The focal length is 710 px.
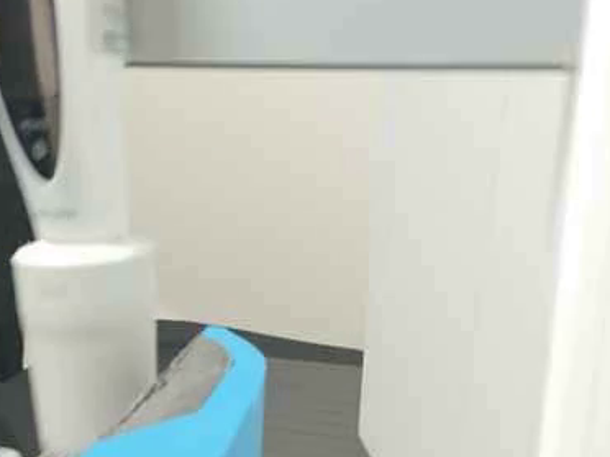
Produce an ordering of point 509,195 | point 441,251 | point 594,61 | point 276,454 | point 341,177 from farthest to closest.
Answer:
point 341,177, point 276,454, point 441,251, point 509,195, point 594,61

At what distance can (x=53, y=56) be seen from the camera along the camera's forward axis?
0.152 m

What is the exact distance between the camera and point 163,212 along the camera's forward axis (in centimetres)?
113.5

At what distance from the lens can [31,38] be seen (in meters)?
0.153

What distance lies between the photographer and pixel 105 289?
14.0cm

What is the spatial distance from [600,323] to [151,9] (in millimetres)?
139

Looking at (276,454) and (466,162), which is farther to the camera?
(276,454)

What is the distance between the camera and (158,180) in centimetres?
112.3

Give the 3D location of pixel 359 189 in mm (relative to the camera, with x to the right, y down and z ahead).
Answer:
(78, -56, 1028)

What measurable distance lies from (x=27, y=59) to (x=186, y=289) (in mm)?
1025

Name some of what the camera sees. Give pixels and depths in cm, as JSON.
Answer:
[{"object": "pipette", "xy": [92, 197], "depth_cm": 15.2}]

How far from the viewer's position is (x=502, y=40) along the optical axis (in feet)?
0.577

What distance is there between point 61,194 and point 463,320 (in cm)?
23.7

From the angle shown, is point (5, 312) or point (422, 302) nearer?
point (422, 302)

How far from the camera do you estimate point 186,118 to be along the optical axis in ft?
3.554

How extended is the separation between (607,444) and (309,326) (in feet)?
3.127

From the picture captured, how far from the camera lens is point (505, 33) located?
175 millimetres

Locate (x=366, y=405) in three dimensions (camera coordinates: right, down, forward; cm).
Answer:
(4.4, 12.6, 50.2)
